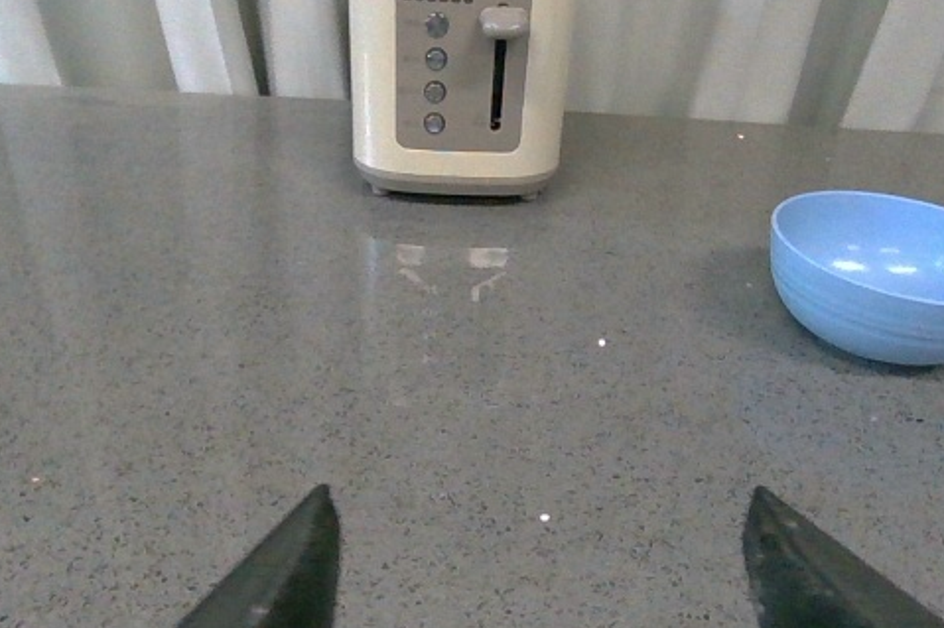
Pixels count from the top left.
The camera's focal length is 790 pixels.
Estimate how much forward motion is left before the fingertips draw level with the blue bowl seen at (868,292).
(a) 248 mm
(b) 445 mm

(a) 248 mm

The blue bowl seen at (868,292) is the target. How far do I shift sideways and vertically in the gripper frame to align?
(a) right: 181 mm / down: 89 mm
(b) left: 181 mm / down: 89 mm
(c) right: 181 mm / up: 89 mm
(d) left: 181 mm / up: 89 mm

(a) right: 181 mm / down: 89 mm

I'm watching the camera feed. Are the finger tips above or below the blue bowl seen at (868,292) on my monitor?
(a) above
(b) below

(b) below

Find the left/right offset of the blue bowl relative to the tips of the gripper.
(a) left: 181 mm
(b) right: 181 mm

(b) right: 181 mm

